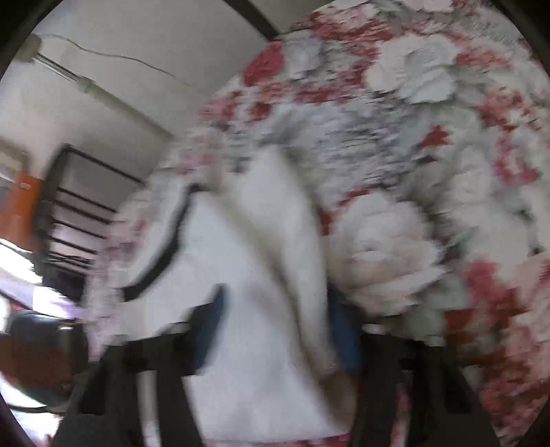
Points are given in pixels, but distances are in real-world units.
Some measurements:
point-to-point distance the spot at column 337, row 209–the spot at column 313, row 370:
9.5 cm.
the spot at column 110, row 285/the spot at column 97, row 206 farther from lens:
The spot at column 97, row 206.
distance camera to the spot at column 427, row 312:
7.6 cm.
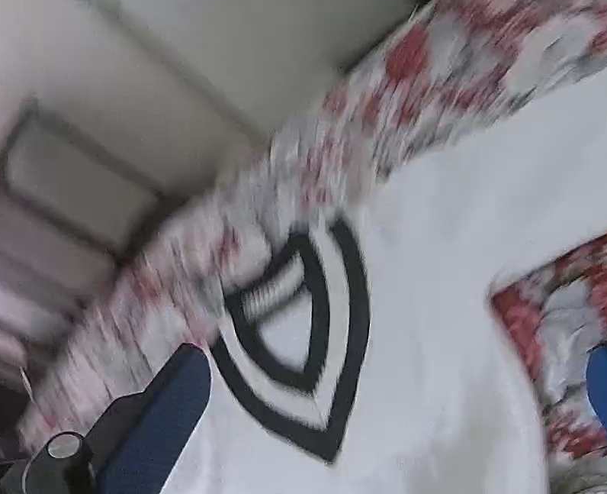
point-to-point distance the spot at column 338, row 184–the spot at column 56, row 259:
104.2 cm.
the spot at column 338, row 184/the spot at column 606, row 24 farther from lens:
The spot at column 338, row 184.
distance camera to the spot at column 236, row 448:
44.6 cm.
